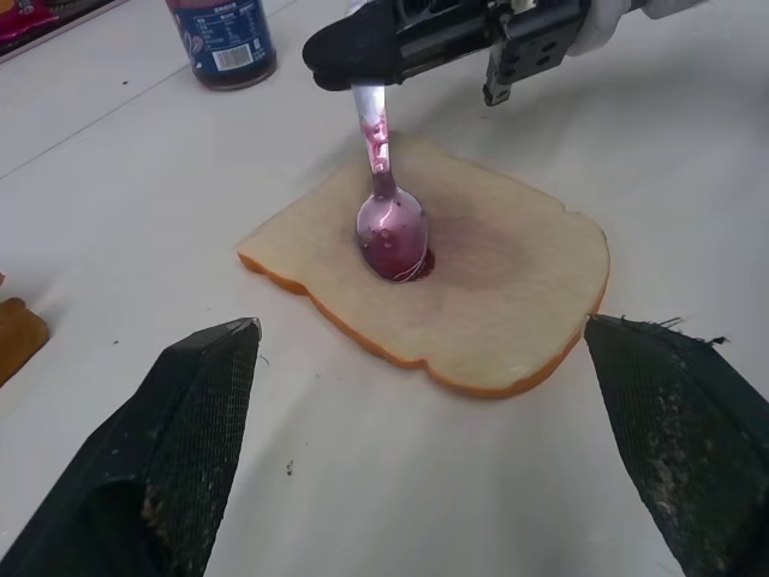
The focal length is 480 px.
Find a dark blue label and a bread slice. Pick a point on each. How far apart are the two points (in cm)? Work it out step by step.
Dark blue label: pixel (225, 36), depth ≈ 28.6 cm
Bread slice: pixel (511, 291), depth ≈ 17.4 cm
Gap across the image ≈ 21.2 cm
Depth gap = 28.6 - 17.4 = 11.2 cm
Total distance = √(gap across the image² + depth gap²) = √(21.2² + 11.2²) = 24.0 cm
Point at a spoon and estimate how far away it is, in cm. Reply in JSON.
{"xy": [391, 225], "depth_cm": 18.0}
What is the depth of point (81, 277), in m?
0.218
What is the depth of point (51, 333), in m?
0.199
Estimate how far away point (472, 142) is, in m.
0.249
